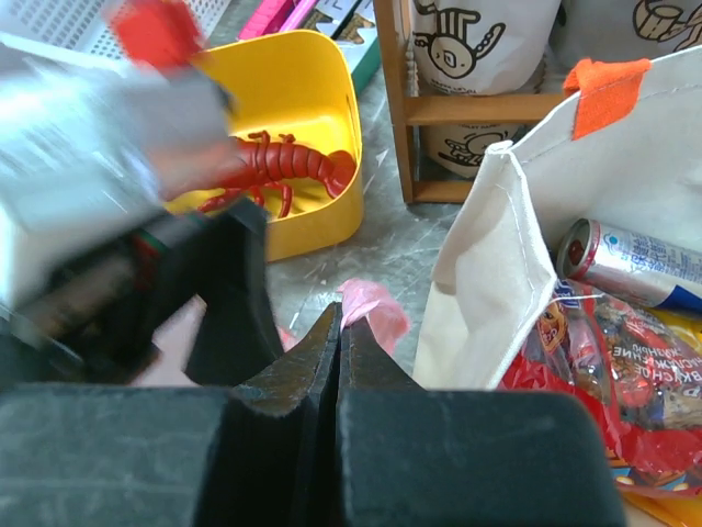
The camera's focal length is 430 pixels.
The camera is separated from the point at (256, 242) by 185mm.
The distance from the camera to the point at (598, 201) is 320mm.
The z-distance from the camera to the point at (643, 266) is 311mm.
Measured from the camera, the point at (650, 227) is 331mm away.
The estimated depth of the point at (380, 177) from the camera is 494mm.
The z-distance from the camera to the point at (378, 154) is 504mm.
